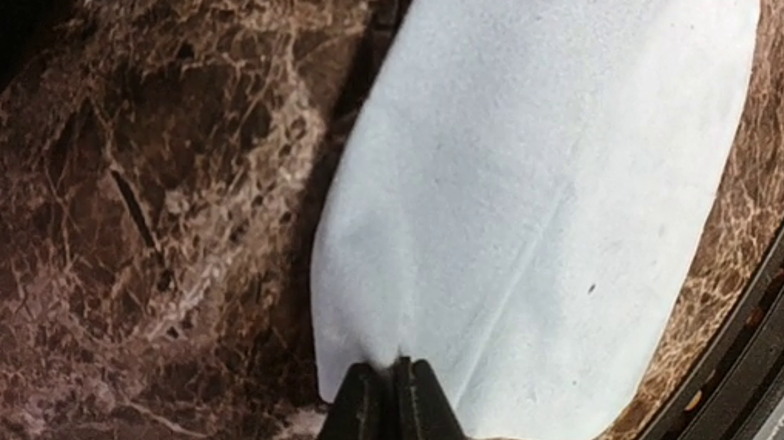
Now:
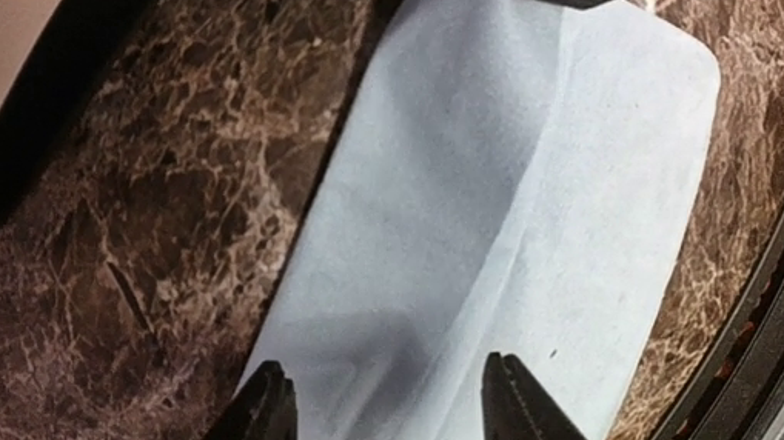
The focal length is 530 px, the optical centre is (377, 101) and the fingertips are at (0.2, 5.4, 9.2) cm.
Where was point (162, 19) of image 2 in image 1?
out of view
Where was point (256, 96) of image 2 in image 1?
out of view
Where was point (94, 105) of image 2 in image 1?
out of view
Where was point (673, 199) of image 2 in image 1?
[715, 127]
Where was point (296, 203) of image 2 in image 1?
[326, 104]
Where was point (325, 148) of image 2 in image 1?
[362, 46]
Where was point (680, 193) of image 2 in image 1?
[721, 122]
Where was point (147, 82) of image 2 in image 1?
out of view
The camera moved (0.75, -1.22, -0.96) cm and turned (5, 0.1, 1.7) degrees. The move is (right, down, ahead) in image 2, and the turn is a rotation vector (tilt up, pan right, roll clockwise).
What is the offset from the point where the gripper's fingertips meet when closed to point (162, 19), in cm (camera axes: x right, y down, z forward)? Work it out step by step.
In image 1: out of view, so can't triangulate
Depth ≈ 10.8 cm
Right of the camera ≈ -4.7 cm
Down from the camera ≈ -1.8 cm
From the fingertips = (right, down, depth) − fingertips = (-4.7, -1.8, 10.8) − (0.2, 5.4, 9.2) = (-4.9, -7.2, 1.6) cm
Would closing now pinch that exact spot? no
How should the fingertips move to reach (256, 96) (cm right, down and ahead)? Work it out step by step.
In image 1: out of view, so can't triangulate
Depth ≈ 11.1 cm
Right of the camera = (x − centre x) × depth / focal length = (256 − 377) × 11.1 / 530 = -2.5 cm
Down from the camera = (y − centre y) × depth / focal length = (96 − 101) × 11.1 / 530 = -0.1 cm
From the fingertips = (right, down, depth) − fingertips = (-2.5, -0.1, 11.1) − (0.2, 5.4, 9.2) = (-2.7, -5.5, 1.9) cm
Would closing now pinch that exact spot? no
